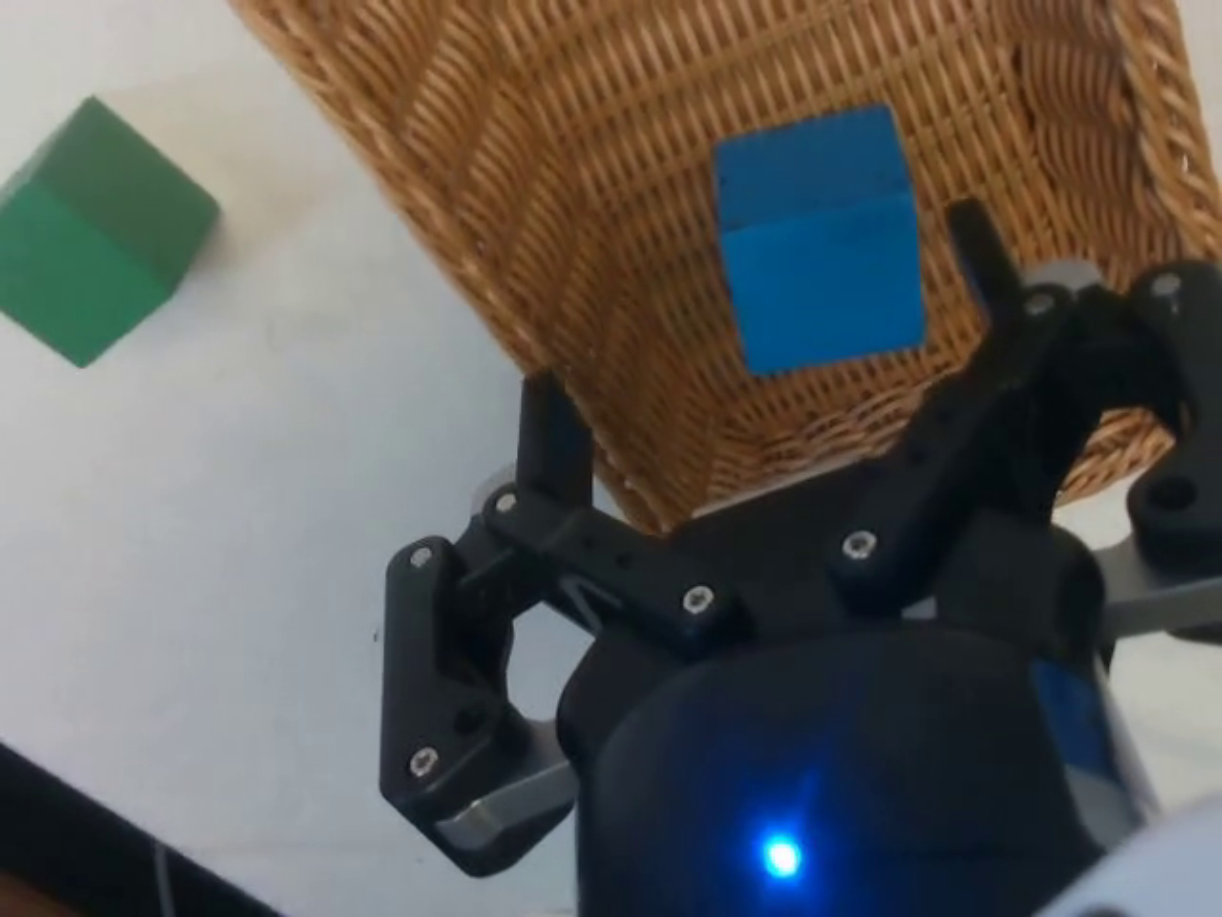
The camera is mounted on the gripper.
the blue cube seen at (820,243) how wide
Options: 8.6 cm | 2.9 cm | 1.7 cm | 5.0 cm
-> 5.0 cm
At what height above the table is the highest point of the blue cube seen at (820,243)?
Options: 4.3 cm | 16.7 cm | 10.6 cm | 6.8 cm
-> 6.8 cm
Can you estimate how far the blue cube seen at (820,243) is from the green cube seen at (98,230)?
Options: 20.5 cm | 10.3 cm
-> 20.5 cm
